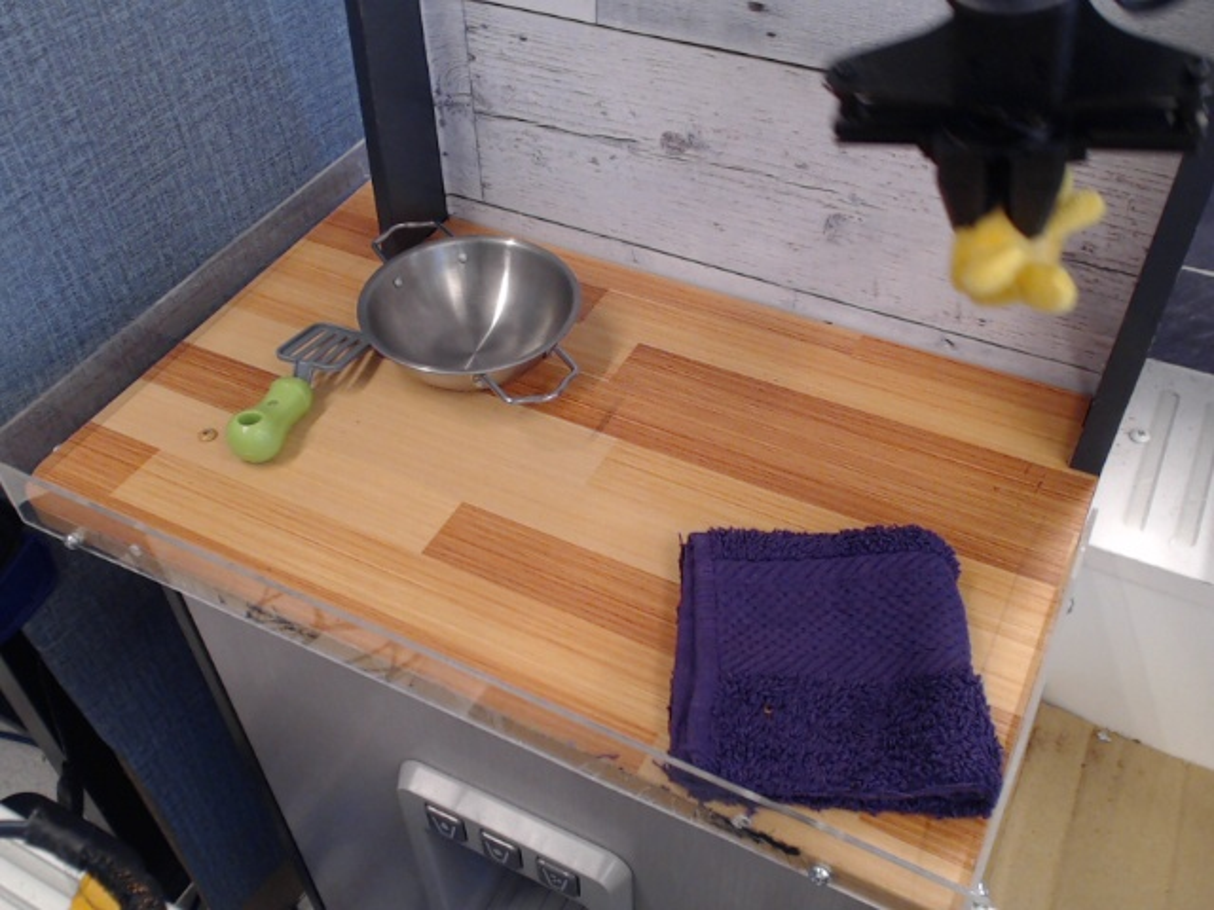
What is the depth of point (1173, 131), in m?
0.321
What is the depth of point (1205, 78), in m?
0.303
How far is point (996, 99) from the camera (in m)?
0.318
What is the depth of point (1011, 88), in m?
0.312
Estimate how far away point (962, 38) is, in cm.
30.0
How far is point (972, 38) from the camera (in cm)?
29.9
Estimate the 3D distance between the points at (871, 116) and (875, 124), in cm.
0.3
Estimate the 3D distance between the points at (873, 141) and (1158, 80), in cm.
8.2
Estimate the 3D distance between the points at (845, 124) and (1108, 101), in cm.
7.6
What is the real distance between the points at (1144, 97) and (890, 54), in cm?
7.1
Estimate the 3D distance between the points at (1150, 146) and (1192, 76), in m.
0.027
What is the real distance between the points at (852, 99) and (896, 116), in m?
0.015
